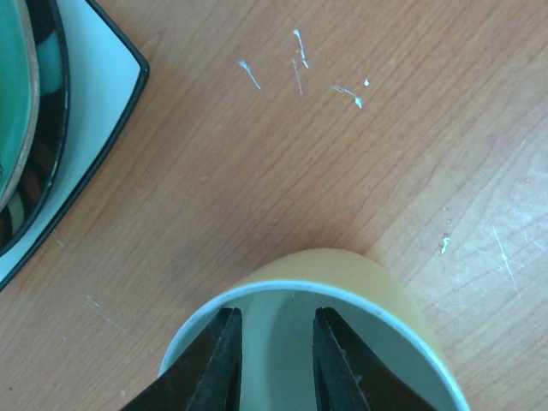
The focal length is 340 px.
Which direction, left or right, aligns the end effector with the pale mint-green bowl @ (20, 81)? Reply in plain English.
I'd say left.
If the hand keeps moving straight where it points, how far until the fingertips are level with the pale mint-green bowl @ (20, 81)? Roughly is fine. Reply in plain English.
About 99 mm, forward only.
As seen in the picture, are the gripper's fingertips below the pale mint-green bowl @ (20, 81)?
Yes.
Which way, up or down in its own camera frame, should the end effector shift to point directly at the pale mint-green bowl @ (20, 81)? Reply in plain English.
Nudge it up.
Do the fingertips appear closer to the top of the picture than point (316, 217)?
No.
